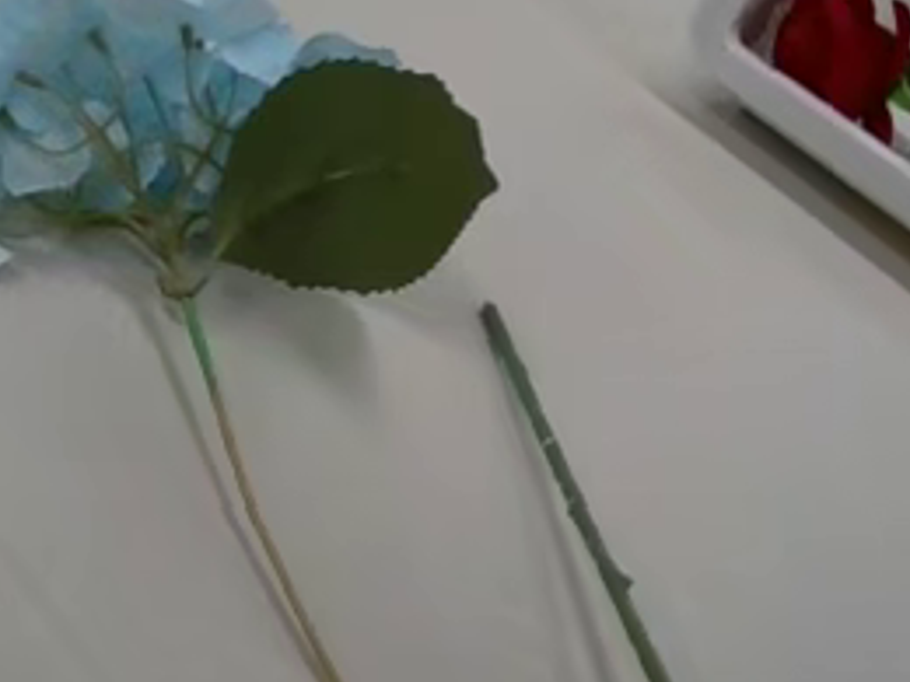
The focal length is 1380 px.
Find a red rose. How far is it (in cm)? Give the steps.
Location: (838, 47)
Edges: (788, 11), (900, 76)
Span in the image = √((900 − 788)² + (76 − 11)²) = 129 px
True span ≈ 6.5 cm
Depth = focal length × true span / span in the image = 1380 × 6.5 / 129 = 69.5 cm
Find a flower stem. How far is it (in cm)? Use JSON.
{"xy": [495, 327], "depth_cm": 51.0}
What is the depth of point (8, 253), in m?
0.435
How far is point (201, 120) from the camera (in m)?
0.454
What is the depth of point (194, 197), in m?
0.459
